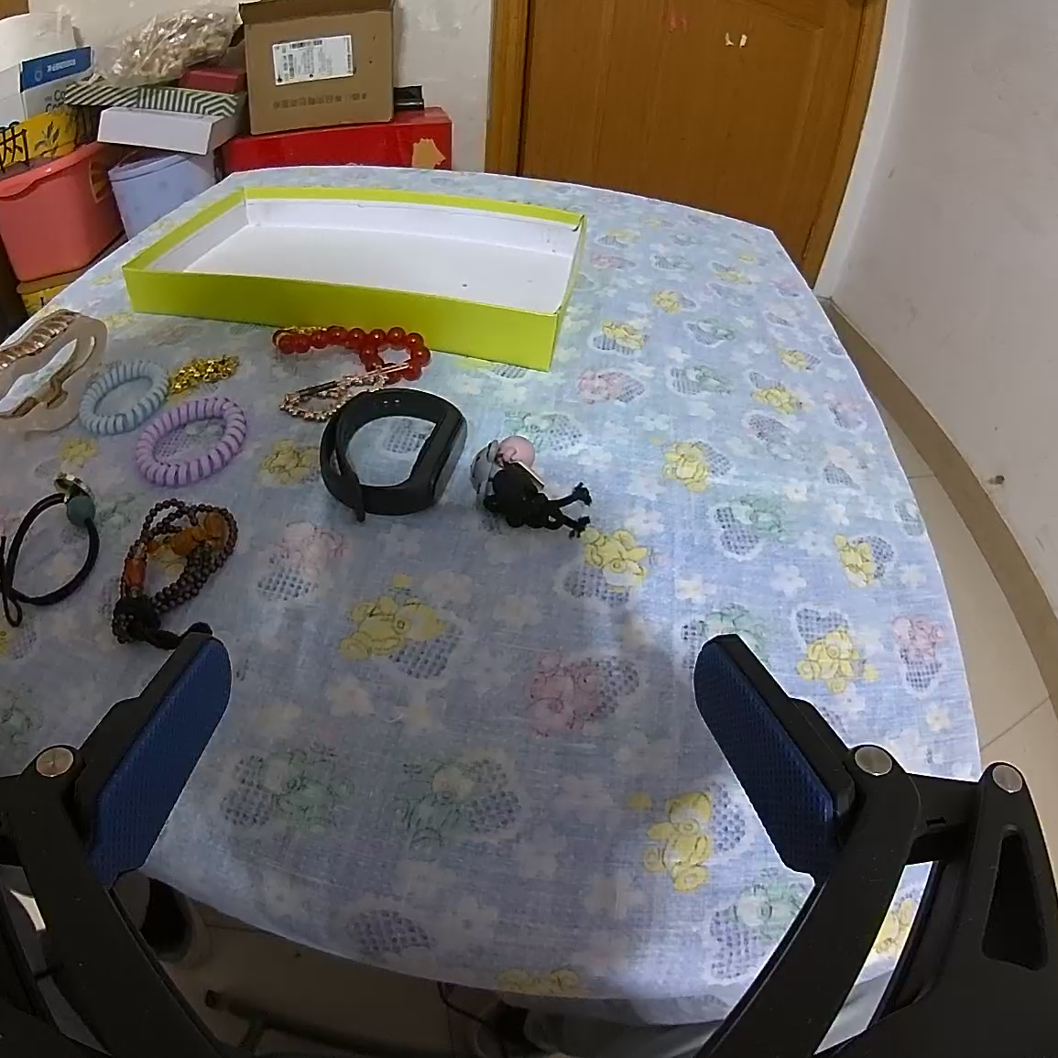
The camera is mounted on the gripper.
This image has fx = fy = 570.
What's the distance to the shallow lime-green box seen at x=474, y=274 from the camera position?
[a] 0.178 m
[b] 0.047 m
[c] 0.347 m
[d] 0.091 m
[c] 0.347 m

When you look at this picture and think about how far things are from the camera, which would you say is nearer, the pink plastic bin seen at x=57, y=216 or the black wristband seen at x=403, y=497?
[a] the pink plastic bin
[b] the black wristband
[b] the black wristband

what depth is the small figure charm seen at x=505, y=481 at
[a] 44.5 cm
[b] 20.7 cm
[b] 20.7 cm

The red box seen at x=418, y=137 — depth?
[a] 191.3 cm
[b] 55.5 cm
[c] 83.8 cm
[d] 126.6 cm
[c] 83.8 cm

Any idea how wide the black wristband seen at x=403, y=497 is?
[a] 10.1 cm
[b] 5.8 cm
[b] 5.8 cm

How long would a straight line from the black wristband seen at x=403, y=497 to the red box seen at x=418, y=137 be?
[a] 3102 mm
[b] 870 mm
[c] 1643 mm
[b] 870 mm

